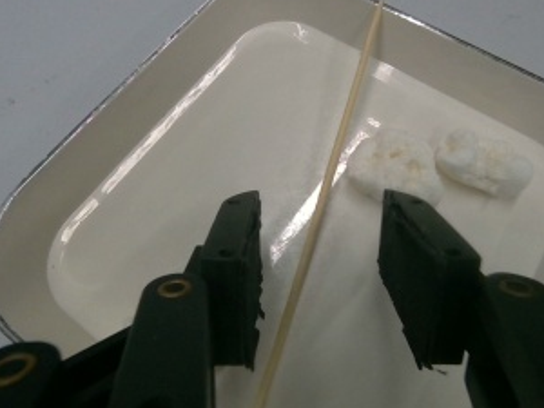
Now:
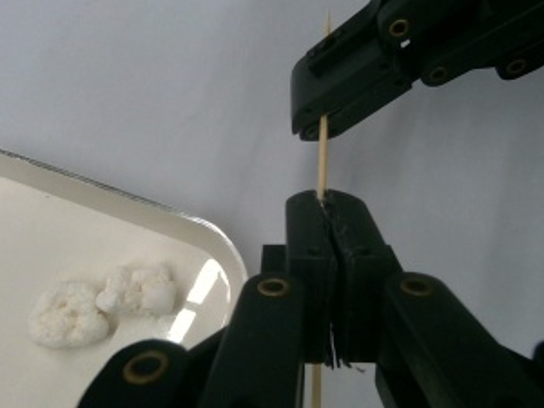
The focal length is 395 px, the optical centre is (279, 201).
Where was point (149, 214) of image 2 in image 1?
[500, 86]
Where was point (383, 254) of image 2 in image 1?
on the gripper
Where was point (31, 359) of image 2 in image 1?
[337, 208]
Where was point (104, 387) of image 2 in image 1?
on the gripper
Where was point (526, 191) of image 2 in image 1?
out of view
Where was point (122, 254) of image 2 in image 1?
[445, 127]
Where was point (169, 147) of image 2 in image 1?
[493, 40]
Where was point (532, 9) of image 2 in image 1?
moved
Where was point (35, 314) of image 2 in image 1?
[362, 155]
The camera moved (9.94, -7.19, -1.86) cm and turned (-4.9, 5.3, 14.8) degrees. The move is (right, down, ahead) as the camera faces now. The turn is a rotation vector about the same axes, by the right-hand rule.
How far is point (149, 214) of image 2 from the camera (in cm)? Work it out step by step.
Same point in image 1: (500, 86)
Lens distortion: small
Without the rotation = (500, 86) rotated by (4.9, -5.3, -14.8) degrees = (421, 6)
Parallax in x = 421 - 149 = 272 px
Pixels from centre = 421 - 279 = 142 px
Depth = (focal length * move right - pixels from centre * move ahead) / parallax = (395 * 9.94 - 142 * (-1.86)) / 272 = (3926.3 - (-264.12)) / 272 = 4190.42 / 272 = 15.4 cm
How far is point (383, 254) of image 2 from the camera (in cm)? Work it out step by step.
Same point in image 1: it moves with the camera, so can't triangulate
Depth by eye ≈ 7.7 cm
